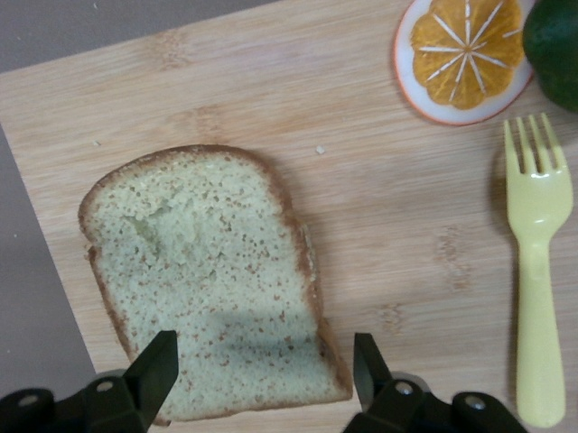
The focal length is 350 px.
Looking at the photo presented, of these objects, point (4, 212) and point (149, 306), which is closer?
point (149, 306)

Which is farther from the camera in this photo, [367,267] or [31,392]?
[367,267]

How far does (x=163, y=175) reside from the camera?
16.1 cm

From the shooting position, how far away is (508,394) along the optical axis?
0.597 ft

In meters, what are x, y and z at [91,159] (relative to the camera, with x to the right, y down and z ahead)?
(-0.102, -0.030, 0.177)

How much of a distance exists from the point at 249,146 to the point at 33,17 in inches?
5.01

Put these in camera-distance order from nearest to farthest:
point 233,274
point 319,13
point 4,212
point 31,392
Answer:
point 31,392, point 319,13, point 233,274, point 4,212

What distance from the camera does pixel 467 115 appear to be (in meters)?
0.147

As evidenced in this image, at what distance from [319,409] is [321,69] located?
0.598 feet

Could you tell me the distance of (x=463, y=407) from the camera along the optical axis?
0.097 meters

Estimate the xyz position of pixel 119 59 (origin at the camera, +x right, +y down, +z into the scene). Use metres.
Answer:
(-0.080, -0.074, 0.162)

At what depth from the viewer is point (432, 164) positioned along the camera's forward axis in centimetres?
15.7

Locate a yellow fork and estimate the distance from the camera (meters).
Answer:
(537, 271), 0.159 meters

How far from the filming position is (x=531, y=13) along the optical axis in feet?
0.378

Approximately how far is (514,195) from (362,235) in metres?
0.067

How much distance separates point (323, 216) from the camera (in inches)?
6.71

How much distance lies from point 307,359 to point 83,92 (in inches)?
6.77

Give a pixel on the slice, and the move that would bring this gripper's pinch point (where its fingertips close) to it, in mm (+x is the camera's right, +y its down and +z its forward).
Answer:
[208,280], offset (-30, -29, 10)

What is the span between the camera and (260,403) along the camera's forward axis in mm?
186
